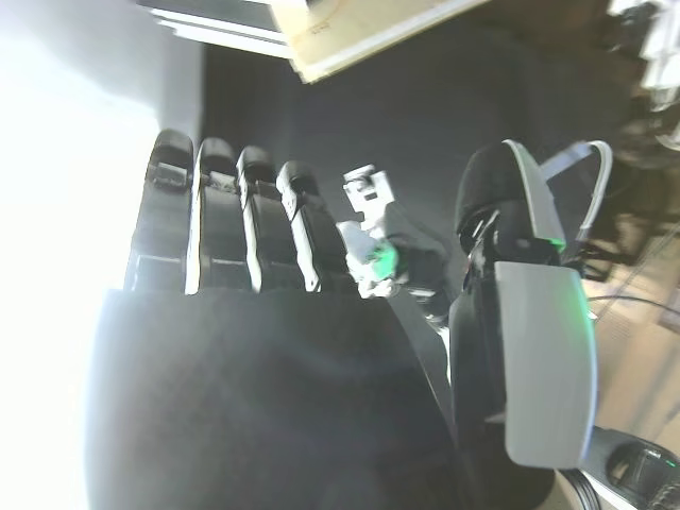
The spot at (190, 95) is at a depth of 66.5 cm.
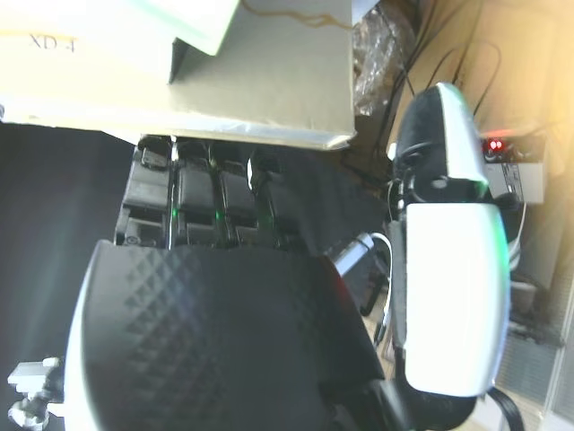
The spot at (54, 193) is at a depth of 52.8 cm.
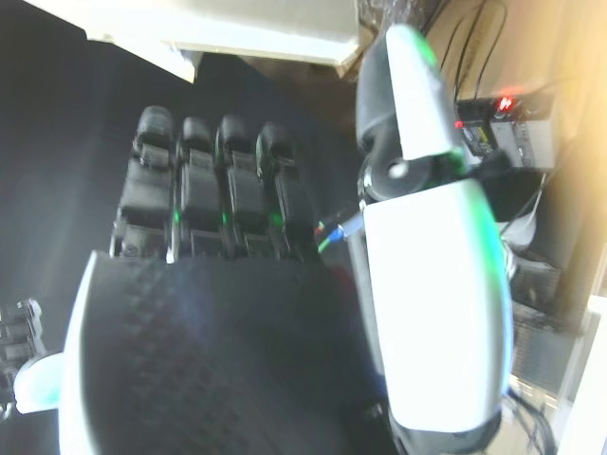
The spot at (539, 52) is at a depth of 51.9 cm.
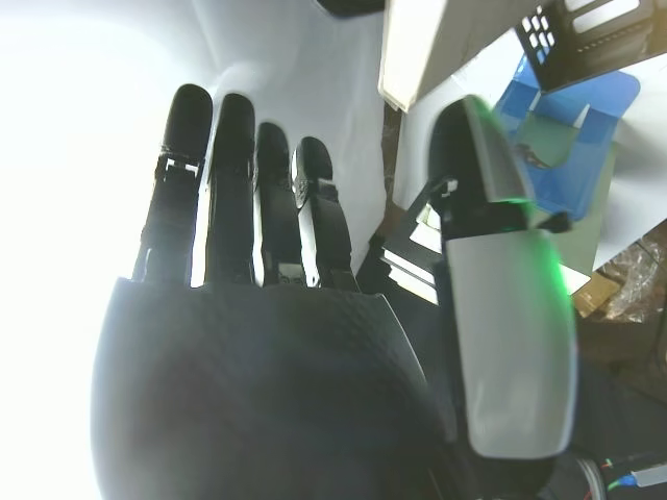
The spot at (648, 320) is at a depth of 93.6 cm.
